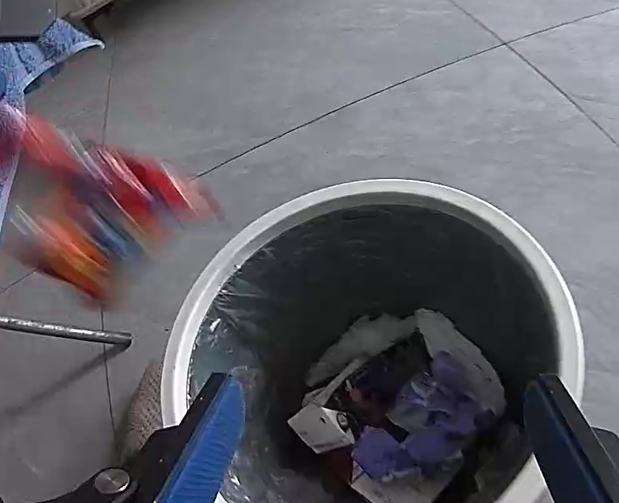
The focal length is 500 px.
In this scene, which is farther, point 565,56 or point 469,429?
point 565,56

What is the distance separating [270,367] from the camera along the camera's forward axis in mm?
384

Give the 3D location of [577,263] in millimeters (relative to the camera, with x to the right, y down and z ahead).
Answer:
(316, 15, 529)

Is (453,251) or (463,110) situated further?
(463,110)

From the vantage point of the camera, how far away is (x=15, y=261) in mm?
882

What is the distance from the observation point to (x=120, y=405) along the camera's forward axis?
2.030ft

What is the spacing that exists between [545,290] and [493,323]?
0.08 metres

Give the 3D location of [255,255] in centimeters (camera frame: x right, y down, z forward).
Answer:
(-3.7, 0.3, 34.4)

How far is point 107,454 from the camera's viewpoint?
22.96 inches

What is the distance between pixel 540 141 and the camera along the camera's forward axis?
0.65 m

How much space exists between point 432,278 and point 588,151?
1.373 feet

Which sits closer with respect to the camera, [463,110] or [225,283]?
[225,283]

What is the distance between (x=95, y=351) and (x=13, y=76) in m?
0.45

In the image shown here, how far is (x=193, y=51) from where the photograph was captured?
1.11 metres

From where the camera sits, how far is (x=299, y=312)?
15.39 inches

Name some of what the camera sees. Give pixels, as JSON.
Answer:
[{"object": "red snack wrapper", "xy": [95, 201]}]

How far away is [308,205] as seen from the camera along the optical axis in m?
0.34

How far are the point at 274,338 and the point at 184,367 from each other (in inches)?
3.74
